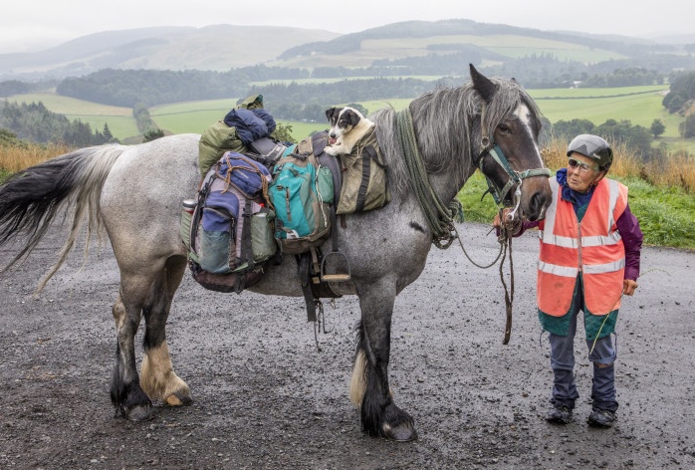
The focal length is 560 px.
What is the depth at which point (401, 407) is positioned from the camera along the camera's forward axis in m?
3.96

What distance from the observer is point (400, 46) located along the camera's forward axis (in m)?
73.8

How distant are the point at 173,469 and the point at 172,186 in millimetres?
1718

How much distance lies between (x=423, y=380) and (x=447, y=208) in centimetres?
158

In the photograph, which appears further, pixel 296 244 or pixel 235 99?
pixel 235 99

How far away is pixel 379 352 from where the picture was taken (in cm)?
350

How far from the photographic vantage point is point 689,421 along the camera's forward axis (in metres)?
3.66

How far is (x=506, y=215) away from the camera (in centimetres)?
320

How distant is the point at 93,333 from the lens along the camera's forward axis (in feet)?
17.6

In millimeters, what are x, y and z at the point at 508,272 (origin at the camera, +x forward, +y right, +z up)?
(7294, 2108, -489)

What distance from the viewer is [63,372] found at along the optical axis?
4516mm

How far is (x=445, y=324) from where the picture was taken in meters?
5.60

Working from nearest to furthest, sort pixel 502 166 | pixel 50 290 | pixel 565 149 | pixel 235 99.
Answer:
pixel 502 166
pixel 50 290
pixel 565 149
pixel 235 99

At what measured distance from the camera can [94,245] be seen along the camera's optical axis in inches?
363

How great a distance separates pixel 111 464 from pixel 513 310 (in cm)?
421

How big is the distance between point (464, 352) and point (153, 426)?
8.50 ft

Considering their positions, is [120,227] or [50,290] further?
[50,290]

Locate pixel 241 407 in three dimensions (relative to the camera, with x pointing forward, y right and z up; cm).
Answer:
(398, -75, -123)

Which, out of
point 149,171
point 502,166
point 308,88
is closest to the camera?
point 502,166

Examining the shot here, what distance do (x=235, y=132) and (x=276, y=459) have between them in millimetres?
2002

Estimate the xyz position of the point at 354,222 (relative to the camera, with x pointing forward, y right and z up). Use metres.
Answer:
(3.34, 0.04, 0.07)

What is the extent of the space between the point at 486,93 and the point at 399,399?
224 centimetres
